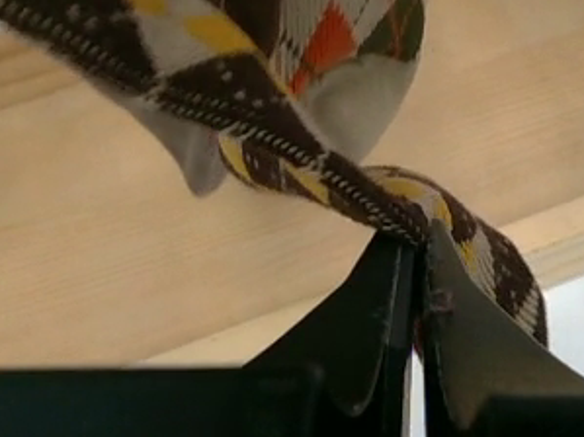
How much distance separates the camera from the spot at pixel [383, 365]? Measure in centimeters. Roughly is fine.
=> Somewhere near 8 centimetres.
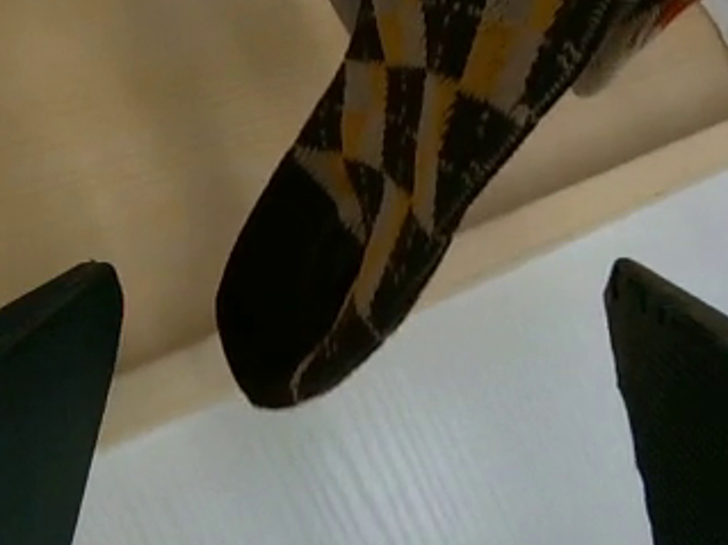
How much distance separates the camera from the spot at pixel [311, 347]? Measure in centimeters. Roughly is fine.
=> Somewhere near 21 centimetres.
